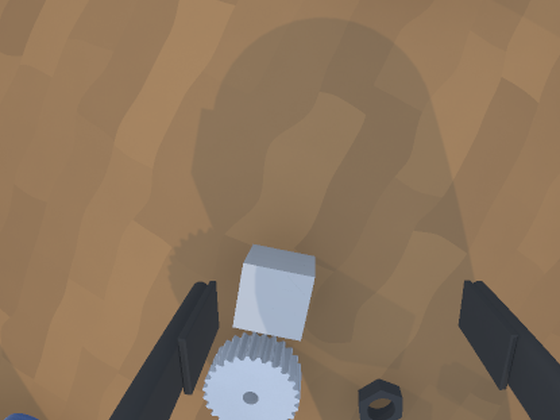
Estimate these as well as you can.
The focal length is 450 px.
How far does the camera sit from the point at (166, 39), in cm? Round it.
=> 17 cm
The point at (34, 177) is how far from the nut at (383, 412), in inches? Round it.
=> 8 in
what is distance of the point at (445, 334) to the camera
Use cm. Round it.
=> 18 cm
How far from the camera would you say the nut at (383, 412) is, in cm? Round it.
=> 19 cm
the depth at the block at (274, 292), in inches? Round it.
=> 6 in
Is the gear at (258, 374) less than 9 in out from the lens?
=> Yes
